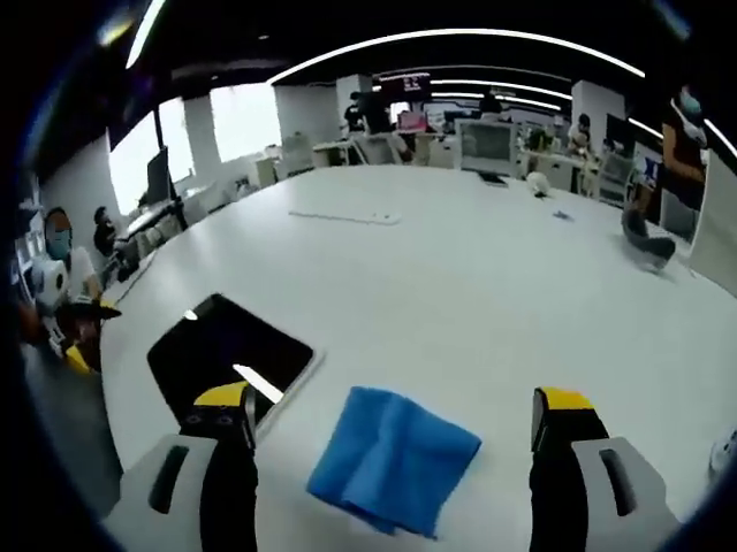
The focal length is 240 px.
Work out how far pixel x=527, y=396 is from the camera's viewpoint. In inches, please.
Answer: 6.4
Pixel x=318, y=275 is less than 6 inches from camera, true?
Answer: No.
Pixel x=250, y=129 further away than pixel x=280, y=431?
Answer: Yes.
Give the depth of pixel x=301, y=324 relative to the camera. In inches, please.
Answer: 10.0
